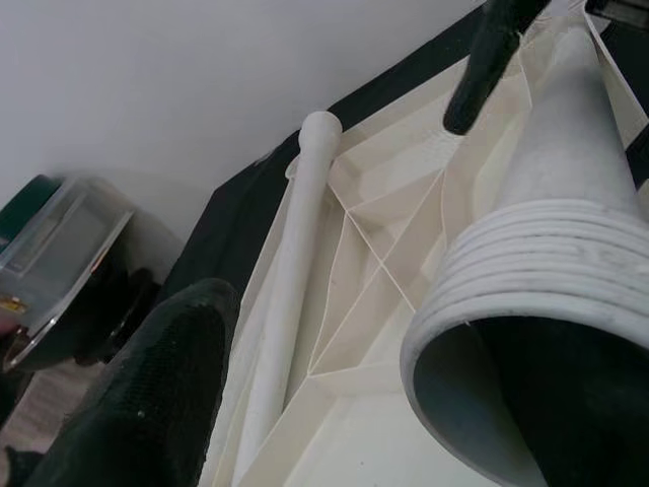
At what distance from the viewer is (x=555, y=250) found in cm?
7.3

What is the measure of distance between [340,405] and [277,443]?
53 millimetres

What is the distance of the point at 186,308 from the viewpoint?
7.9 centimetres

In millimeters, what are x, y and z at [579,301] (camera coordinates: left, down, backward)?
(-39, 9, -63)

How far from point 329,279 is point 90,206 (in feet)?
2.499

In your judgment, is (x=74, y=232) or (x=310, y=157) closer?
(x=310, y=157)

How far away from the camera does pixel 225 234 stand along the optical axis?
2.254 feet

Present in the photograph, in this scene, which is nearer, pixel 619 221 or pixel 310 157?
pixel 619 221

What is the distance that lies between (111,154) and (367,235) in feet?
2.456

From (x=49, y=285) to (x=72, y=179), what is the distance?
0.248 meters

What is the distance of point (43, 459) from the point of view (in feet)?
0.191

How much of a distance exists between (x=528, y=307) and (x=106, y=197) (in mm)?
1057

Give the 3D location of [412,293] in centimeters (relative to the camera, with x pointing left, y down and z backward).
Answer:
(-6.0, 3.6, -29.1)

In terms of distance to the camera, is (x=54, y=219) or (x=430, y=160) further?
(x=54, y=219)

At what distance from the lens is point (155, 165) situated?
895 millimetres

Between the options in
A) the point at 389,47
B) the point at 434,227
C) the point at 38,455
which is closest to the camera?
the point at 38,455

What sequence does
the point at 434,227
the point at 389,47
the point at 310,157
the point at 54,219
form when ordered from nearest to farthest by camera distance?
the point at 434,227
the point at 310,157
the point at 389,47
the point at 54,219

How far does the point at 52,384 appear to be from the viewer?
40.26 inches

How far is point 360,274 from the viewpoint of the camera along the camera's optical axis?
0.362m

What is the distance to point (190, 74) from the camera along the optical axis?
742mm

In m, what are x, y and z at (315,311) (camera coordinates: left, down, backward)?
(0.010, 0.063, -0.371)

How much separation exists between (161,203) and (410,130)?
27.54 inches

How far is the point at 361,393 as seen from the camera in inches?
11.49
